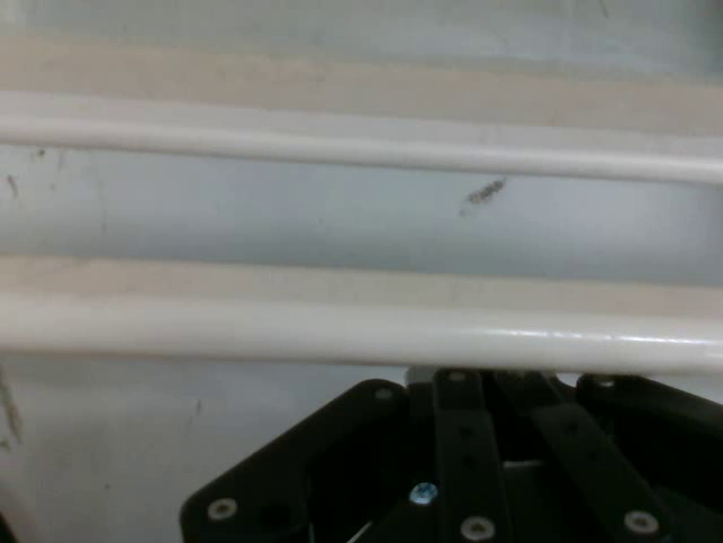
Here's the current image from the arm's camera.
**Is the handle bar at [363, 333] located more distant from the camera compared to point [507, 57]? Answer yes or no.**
No.

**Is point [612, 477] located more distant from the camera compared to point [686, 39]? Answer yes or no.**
No.

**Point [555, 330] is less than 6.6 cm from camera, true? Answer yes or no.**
No.

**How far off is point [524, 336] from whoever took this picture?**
I'd say 14.4 cm.

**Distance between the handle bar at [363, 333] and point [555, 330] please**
Estimated: 4.1 cm.

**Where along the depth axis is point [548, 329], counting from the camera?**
Around 14.4 cm.

